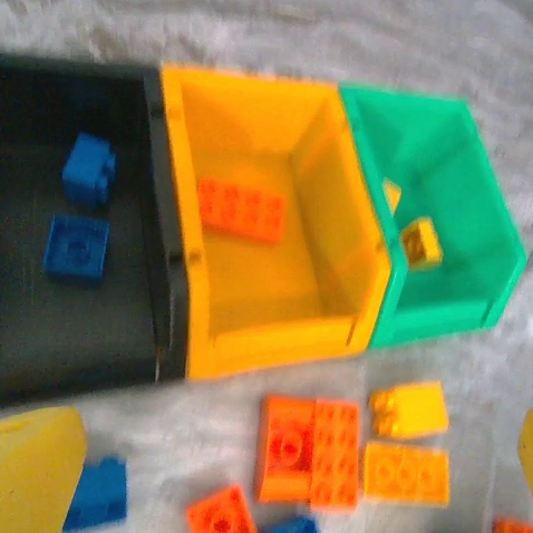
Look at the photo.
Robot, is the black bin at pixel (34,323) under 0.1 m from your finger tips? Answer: No.
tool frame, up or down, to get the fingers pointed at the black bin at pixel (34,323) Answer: Down.
